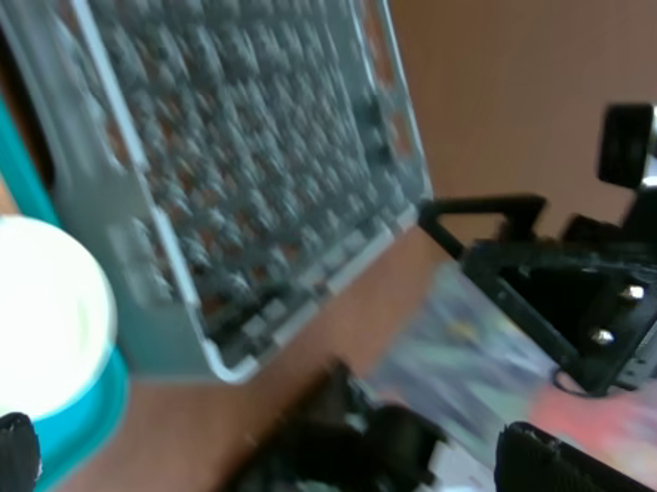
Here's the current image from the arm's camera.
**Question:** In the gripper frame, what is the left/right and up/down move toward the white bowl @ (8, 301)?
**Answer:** left: 15.3 centimeters, down: 7.0 centimeters

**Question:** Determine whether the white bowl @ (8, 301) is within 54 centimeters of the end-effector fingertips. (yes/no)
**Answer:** yes

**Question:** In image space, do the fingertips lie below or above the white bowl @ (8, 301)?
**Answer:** below

